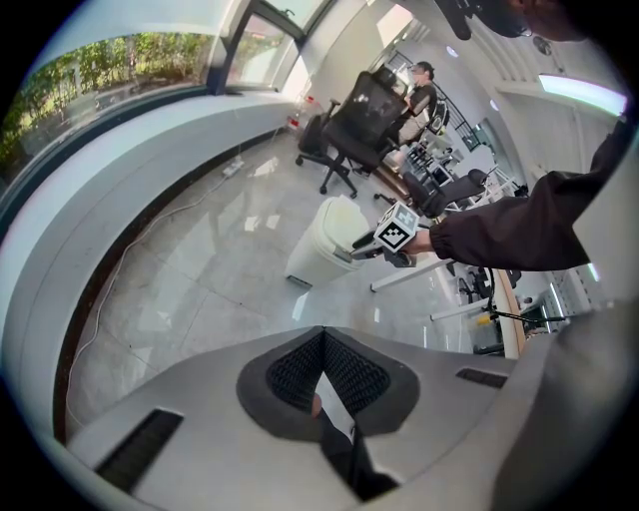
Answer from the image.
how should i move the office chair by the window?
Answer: hold the backrest and roll it gently
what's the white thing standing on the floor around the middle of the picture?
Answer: it's a white trash bin with a lid.
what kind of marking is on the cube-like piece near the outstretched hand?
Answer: it has a black and white square marker pattern, like a fiducial tag.
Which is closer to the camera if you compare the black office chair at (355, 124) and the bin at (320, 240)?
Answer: the bin
